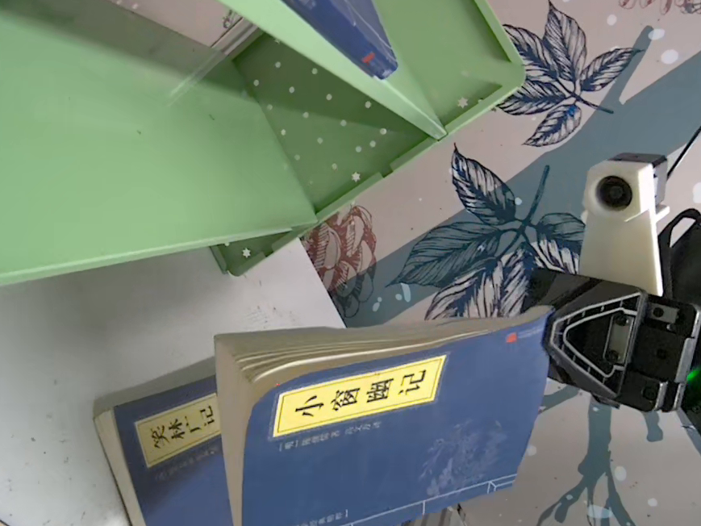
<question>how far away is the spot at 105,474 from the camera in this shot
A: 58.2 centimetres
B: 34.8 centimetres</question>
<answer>B</answer>
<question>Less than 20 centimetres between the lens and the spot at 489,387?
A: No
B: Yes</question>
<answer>A</answer>
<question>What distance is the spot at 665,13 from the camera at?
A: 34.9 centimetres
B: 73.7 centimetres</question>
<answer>B</answer>
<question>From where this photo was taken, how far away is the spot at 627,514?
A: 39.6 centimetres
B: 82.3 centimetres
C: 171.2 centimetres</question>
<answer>B</answer>
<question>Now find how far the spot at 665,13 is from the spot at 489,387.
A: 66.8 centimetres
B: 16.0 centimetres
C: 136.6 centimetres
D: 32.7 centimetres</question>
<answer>A</answer>
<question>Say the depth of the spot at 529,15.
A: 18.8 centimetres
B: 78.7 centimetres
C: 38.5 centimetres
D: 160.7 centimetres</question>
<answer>B</answer>
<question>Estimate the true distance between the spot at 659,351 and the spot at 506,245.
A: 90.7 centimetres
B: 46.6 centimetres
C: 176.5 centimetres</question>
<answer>B</answer>
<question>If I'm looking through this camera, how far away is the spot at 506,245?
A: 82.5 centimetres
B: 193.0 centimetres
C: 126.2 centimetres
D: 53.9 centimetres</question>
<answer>A</answer>
